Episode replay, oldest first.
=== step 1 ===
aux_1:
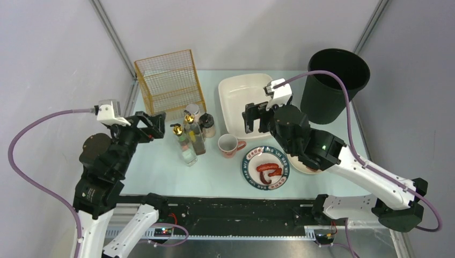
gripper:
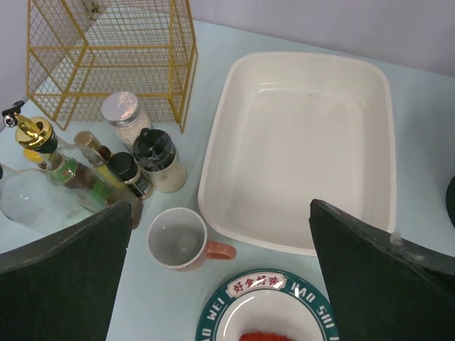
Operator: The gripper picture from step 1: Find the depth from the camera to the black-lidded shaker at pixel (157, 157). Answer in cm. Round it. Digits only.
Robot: 45
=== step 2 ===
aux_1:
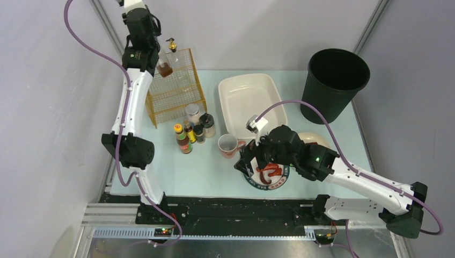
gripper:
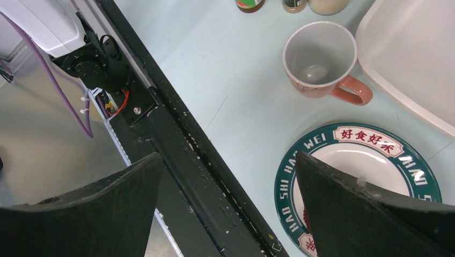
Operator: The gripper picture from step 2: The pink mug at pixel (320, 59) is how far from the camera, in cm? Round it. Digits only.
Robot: 33
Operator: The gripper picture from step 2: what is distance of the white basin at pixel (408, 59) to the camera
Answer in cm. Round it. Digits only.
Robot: 32
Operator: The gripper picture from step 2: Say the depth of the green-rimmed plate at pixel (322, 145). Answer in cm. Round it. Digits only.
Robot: 33
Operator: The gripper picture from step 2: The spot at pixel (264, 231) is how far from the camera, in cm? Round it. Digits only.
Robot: 36
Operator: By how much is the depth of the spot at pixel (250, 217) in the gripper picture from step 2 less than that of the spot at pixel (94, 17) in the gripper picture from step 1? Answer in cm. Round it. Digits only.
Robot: 46
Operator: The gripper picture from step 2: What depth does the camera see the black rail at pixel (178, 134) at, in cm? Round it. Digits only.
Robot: 42
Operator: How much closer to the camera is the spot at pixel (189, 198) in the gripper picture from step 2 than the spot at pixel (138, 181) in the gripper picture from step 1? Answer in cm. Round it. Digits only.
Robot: 9
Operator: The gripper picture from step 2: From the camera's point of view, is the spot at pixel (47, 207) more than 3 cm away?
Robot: Yes
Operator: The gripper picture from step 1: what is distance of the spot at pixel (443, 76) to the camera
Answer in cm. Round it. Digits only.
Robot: 61
